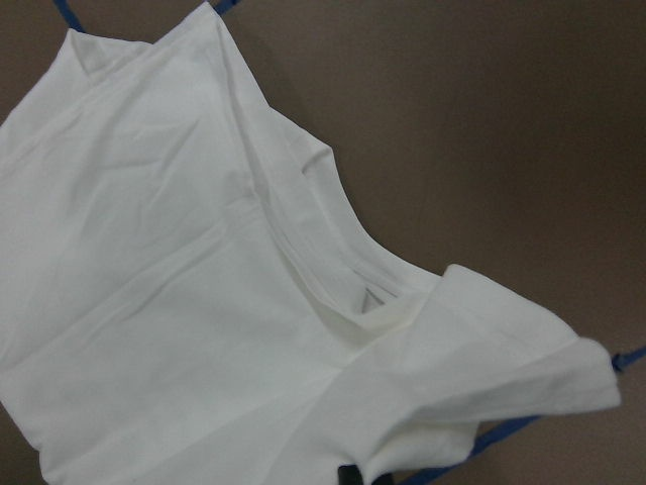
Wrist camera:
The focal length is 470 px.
**Question:** Camera distance of the spot at pixel 332,282 (centimetres)?
**Answer:** approx. 35.7cm

**Question:** Depth-wise, how much farther is the spot at pixel 2,452 than the spot at pixel 362,445 (centimetres)?
**Answer:** approx. 22.7cm

**Question:** Give the depth of the spot at pixel 257,399 relative to the camera. In centimetres, please.
**Answer:** approx. 35.8cm

**Question:** what is distance between the spot at pixel 332,282 and the spot at pixel 2,452
In centimetres, please.
**Answer:** approx. 31.4cm

**Question:** For this image, determine the depth of the spot at pixel 55,22. In centimetres, please.
**Answer:** approx. 40.6cm

